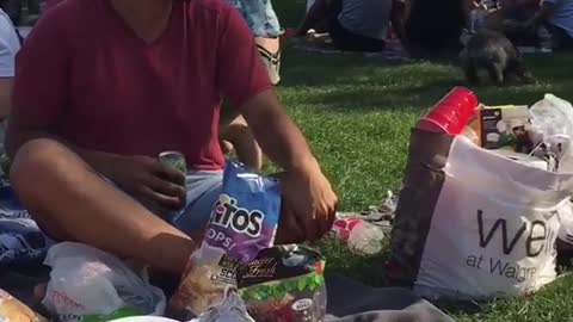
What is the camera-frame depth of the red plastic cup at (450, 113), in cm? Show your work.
Opposite edges: (427, 131), (470, 90)
Actual size across the line of sight: about 16.4 cm
Apparent size = sqrt((470 - 427)^2 + (131 - 90)^2) = 59 px
Focal length: about 1130 px
Depth = focal length * actual size / apparent size = 1130 * 16.4 / 59 = 314.1 cm
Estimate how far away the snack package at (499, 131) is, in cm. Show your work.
Opposite edges: (468, 123), (527, 123)
Actual size across the line of sight: about 16.3 cm
Apparent size = 527 - 468 = 59 px
Depth = focal length * actual size / apparent size = 1130 * 16.3 / 59 = 312.2 cm
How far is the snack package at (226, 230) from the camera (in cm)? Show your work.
Opposite edges: (254, 171), (195, 316)
Actual size across the line of sight: about 36.1 cm
Apparent size = sqrt((254 - 195)^2 + (316 - 171)^2) = 157 px
Depth = focal length * actual size / apparent size = 1130 * 36.1 / 157 = 259.8 cm
